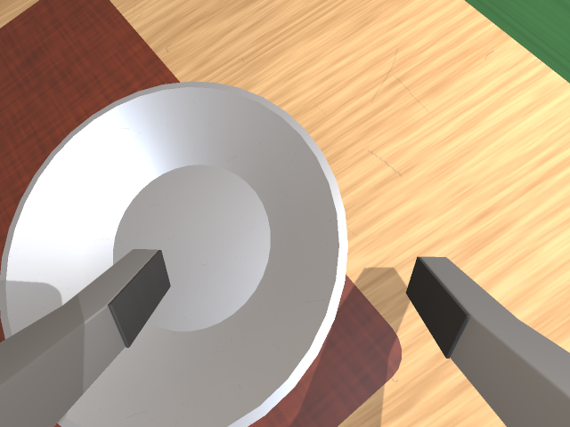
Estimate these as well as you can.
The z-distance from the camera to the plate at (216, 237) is 11 cm.
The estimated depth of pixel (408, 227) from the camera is 10 cm.
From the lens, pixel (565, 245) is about 9 cm away.
